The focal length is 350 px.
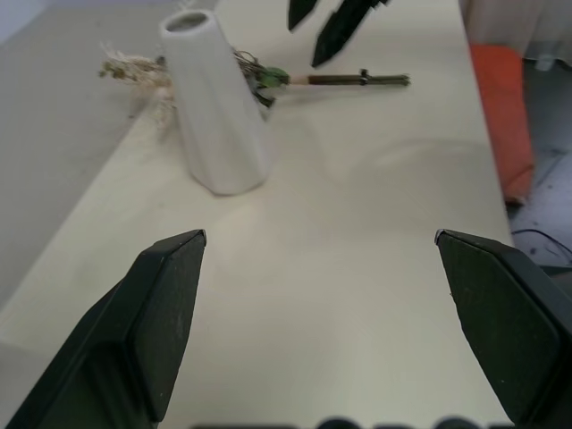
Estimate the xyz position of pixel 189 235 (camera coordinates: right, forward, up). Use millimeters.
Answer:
(-26, 96, -5)

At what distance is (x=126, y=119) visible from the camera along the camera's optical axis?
0.454 meters

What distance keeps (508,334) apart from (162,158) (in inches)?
15.10

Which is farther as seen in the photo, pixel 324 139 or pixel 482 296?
pixel 324 139

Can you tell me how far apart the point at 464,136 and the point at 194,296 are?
0.336 m

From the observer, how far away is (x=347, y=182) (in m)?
0.329

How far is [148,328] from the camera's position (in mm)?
65

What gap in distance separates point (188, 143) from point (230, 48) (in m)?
0.095

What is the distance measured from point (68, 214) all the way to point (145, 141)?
119mm

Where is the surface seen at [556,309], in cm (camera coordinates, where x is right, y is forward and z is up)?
(4.8, 6.1, -1.7)

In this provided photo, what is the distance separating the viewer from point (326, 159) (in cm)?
35.3

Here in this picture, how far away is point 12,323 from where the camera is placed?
29.4 cm

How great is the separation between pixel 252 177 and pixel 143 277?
26.5cm

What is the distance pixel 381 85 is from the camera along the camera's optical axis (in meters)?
0.417

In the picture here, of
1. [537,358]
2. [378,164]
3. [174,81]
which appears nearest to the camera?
[537,358]

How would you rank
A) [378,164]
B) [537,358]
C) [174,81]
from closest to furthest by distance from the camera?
[537,358], [174,81], [378,164]

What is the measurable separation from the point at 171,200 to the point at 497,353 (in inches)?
12.75

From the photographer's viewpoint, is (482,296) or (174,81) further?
(174,81)

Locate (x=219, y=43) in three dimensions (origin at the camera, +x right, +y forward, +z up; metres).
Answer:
(-0.048, 0.253, 0.126)

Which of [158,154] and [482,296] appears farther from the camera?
[158,154]

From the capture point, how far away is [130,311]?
6.3 centimetres

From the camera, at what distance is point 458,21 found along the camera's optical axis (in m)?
0.493

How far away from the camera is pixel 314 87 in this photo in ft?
1.419
